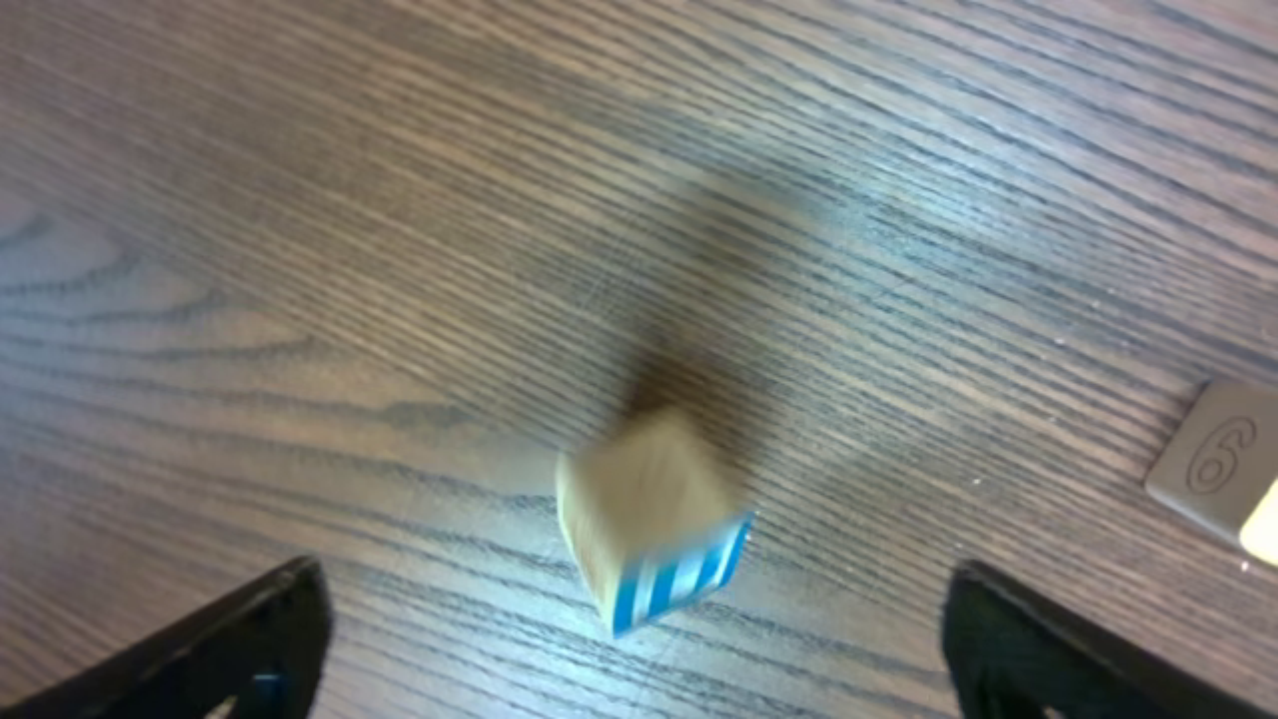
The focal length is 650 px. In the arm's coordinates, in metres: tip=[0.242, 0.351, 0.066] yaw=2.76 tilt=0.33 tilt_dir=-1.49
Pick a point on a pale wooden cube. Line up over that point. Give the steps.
Pale wooden cube: at (653, 520)
Going straight down, the gripper lands at: (661, 505)
Gap right in the picture ≈ -0.002 m
Gap up in the picture ≈ -0.003 m
Picture right, in the arm's axes = (cos(yaw), sin(yaw)) = (cos(2.76), sin(2.76)) = (-0.928, 0.372)
Picture up, in the arm's axes = (-sin(yaw), cos(yaw)) = (-0.372, -0.928)
Move = gap right × picture right + gap up × picture up = -0.002 × (-0.928, 0.372) + (-0.003) × (-0.372, -0.928) = (0.003, 0.002) m
Target = tip + move = (0.242, 0.351) + (0.003, 0.002) = (0.245, 0.353) m
Distance to move = √(0.003² + 0.002²) = 0.004 m
Lined up to begin with (within 0.02 m)? 0.004 < 0.02, so yes
